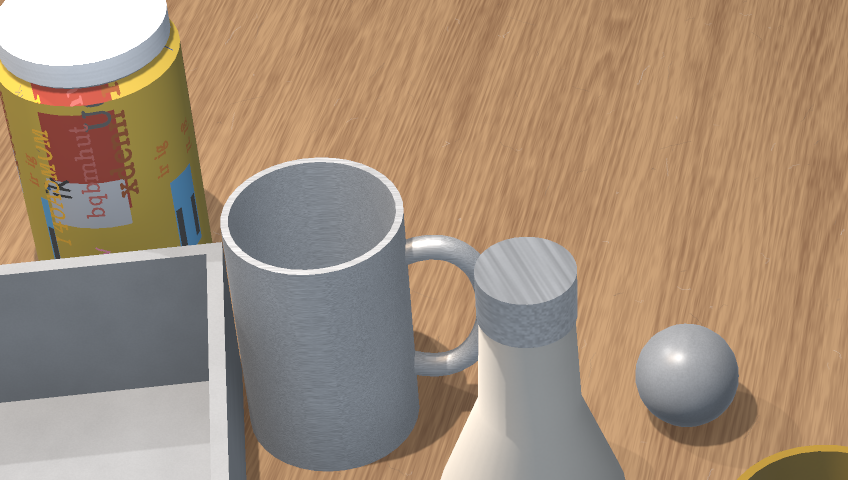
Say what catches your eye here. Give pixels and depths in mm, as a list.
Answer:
- jar (101,126): 853 mm
- ball (687,375): 844 mm

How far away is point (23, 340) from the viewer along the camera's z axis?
0.881 m

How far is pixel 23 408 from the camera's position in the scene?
35.41 inches

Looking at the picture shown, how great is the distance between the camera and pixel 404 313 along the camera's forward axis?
839 mm

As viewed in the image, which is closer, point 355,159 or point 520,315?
point 520,315

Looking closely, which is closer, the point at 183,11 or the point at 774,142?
the point at 774,142

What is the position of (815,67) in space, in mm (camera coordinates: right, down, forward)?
(200, -88, 1061)

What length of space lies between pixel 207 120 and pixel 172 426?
22.0 centimetres

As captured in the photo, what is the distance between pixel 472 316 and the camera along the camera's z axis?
93.2 centimetres

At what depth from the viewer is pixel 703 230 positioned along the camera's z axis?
0.969 metres

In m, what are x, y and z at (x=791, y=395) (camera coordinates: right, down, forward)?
(0.156, 0.066, 0.883)

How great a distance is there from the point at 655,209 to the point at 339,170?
197 mm

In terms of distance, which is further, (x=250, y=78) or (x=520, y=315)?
(x=250, y=78)

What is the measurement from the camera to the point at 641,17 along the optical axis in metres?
1.104

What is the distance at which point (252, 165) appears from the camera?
1025mm

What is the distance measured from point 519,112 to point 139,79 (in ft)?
0.835

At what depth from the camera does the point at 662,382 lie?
0.848 m

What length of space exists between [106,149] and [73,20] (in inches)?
2.15
